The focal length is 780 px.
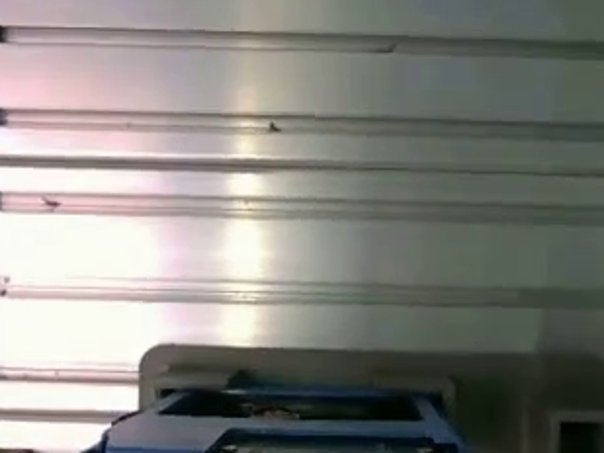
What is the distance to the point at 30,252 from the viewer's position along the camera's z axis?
1.238ft

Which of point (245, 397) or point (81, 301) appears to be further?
point (81, 301)

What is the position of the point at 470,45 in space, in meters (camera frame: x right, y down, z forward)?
(0.081, -0.087, 0.370)

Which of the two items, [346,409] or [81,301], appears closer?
[346,409]

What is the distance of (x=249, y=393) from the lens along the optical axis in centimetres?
33.3

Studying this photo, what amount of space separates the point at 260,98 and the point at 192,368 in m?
0.130

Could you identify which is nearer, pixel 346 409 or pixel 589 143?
pixel 346 409

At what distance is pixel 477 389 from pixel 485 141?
117 millimetres

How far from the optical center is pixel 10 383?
37.3 cm

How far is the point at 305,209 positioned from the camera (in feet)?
1.216

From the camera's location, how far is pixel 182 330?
0.369 m

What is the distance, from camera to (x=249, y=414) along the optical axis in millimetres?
300

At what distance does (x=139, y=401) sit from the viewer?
360 mm

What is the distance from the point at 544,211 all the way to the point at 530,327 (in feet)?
0.181

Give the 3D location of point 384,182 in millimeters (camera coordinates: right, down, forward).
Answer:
(39, -21, 368)

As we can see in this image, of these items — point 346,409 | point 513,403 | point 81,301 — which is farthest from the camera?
point 81,301

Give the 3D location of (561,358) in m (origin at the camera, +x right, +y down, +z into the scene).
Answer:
(0.121, 0.062, 0.351)

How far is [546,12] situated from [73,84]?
0.229 meters

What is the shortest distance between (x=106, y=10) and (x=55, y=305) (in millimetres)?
143

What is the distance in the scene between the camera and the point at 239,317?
1.205 feet

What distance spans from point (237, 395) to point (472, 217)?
0.446 feet

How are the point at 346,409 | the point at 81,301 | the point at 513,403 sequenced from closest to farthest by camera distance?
the point at 346,409, the point at 513,403, the point at 81,301

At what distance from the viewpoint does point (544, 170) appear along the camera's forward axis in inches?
14.28
